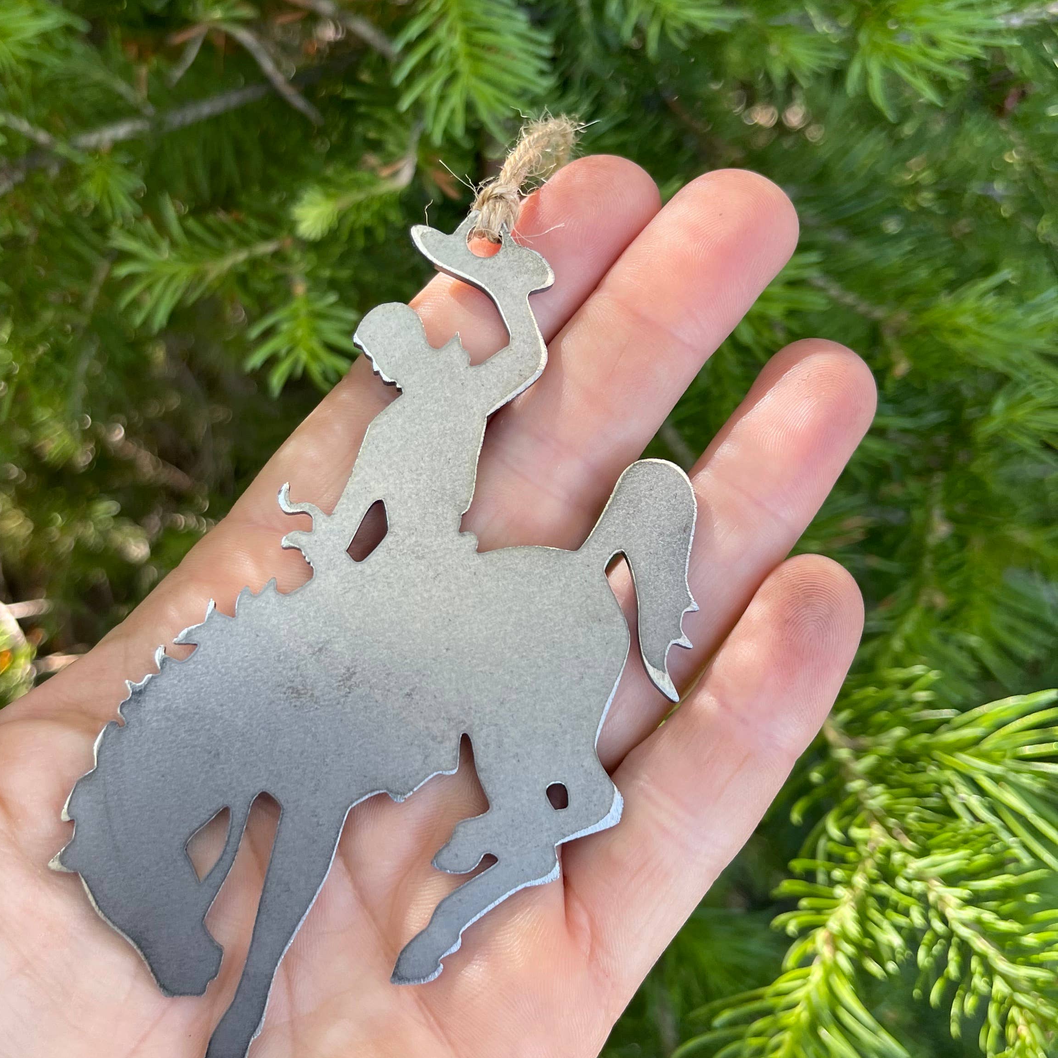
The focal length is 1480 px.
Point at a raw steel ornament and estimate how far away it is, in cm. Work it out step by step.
Location: (387, 678)
Endpoints: (159, 980), (550, 272)
Apparent span = sqrt((550 - 159)^2 + (980 - 272)^2) = 809 px
Real span: about 10.1 cm
Distance = focal length * real span / apparent span = 1480 * 10.1 / 809 = 18.5 cm
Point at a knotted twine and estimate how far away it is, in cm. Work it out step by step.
Location: (524, 171)
Endpoints: (478, 234), (568, 116)
Apparent span = sqrt((568 - 478)^2 + (234 - 116)^2) = 148 px
Real span: about 1.8 cm
Distance = focal length * real span / apparent span = 1480 * 1.8 / 148 = 18.0 cm
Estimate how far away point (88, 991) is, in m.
0.175
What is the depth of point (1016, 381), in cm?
18.5
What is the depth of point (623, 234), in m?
0.204
